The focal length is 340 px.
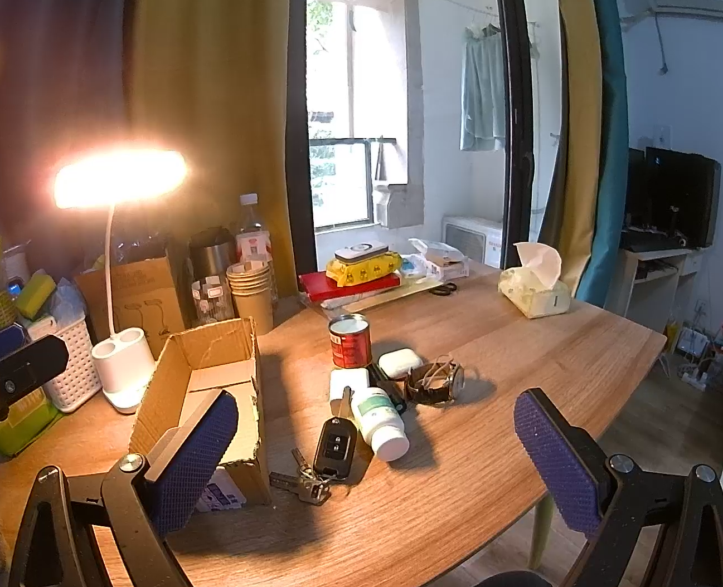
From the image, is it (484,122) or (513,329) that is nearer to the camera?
(513,329)

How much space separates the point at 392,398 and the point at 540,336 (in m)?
0.28

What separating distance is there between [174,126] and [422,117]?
226.4 cm

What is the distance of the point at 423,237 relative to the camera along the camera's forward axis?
270.4 centimetres

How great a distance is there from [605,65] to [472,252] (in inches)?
71.52

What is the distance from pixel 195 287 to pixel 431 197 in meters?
2.39

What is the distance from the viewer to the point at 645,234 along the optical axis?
1101 millimetres

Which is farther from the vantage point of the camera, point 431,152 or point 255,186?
point 431,152

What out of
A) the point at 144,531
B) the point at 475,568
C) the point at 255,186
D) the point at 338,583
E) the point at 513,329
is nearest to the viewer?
the point at 144,531

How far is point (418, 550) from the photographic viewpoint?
8.49 inches

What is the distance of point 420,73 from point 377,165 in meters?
0.81

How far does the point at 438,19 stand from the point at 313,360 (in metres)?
2.77

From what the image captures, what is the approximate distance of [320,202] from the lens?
2653 millimetres

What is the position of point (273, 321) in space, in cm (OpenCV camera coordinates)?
(-15.5, 4.9, 58.8)

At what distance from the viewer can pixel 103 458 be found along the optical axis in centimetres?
28.5

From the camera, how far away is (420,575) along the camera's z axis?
19.3cm

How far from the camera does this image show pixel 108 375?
372 mm

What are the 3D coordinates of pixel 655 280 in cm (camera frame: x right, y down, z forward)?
(126.0, -5.3, 107.7)

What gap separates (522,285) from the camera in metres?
0.56

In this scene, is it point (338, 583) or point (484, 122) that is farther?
point (484, 122)

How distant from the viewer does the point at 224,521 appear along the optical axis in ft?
0.79

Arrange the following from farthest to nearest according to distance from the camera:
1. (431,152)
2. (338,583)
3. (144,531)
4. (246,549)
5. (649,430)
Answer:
(431,152) > (649,430) > (246,549) > (338,583) > (144,531)

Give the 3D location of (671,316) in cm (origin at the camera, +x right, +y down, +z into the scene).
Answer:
(153.9, 12.2, 118.7)
